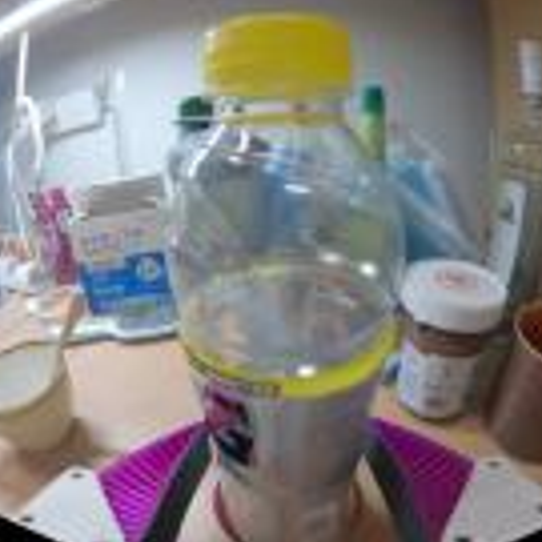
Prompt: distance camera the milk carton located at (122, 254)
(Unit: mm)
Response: around 403 mm

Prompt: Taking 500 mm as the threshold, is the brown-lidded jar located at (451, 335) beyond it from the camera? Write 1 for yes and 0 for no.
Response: 0

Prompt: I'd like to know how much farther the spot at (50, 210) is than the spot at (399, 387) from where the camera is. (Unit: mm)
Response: around 179 mm

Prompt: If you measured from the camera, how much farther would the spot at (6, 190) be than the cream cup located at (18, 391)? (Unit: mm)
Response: around 415 mm

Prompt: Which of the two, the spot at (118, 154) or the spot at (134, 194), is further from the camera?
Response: the spot at (118, 154)

